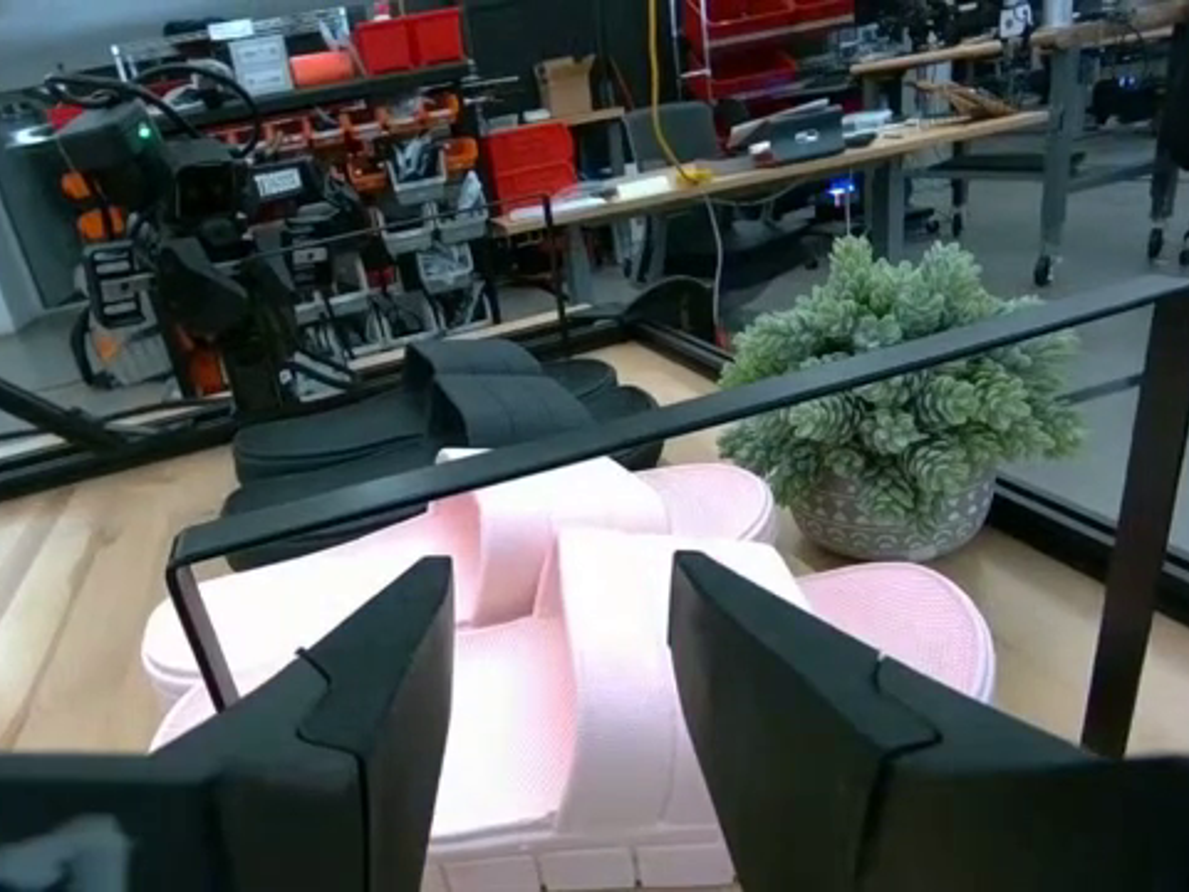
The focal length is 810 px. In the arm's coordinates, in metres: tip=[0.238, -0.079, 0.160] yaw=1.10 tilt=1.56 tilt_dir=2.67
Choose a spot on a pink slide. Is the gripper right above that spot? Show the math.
Pink slide: pixel (283, 603)
Spot straight below the gripper: below the image
Gap right in the image ≈ -0.104 m
Gap up in the image ≈ 0.171 m
Image right, in the arm's axes = (cos(yaw), sin(yaw)) = (cos(1.10), sin(1.10)) = (0.454, 0.891)
Image up, in the arm's axes = (-sin(yaw), cos(yaw)) = (-0.891, 0.454)
Move = gap right * image right + gap up * image up = -0.104 * (0.454, 0.891) + 0.171 * (-0.891, 0.454) = (-0.200, -0.015) m
Target = tip + move = (0.238, -0.079) + (-0.200, -0.015) = (0.038, -0.094) m
Distance to move = sqrt((-0.200)^2 + (-0.015)^2) = 0.201 m
Lined up (within 0.02 m)? 0.201 >= 0.02, so no
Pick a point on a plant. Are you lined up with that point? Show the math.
Plant: pixel (910, 434)
Spot straight below the gripper: below the image
Gap right in the image ≈ 0.143 m
Gap up in the image ≈ 0.195 m
Image right, in the arm's axes = (cos(yaw), sin(yaw)) = (cos(1.10), sin(1.10)) = (0.454, 0.891)
Image up, in the arm's axes = (-sin(yaw), cos(yaw)) = (-0.891, 0.454)
Move = gap right * image right + gap up * image up = 0.143 * (0.454, 0.891) + 0.195 * (-0.891, 0.454) = (-0.109, 0.216) m
Target = tip + move = (0.238, -0.079) + (-0.109, 0.216) = (0.129, 0.137) m
Distance to move = sqrt((-0.109)^2 + 0.216^2) = 0.242 m
Lined up (within 0.02 m)? 0.242 >= 0.02, so no
